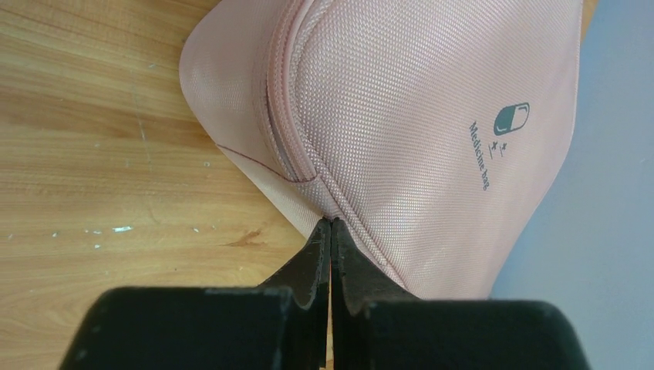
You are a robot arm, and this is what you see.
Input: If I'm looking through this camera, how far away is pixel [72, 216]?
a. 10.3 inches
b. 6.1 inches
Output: b
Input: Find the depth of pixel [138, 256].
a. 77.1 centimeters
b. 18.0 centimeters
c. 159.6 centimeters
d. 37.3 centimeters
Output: b
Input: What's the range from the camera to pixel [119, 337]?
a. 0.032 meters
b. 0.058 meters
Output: a
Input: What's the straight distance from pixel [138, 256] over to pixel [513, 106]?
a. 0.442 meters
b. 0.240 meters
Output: b
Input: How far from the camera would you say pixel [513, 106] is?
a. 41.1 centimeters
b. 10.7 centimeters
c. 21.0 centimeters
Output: c
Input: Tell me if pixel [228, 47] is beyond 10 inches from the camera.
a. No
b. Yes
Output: a
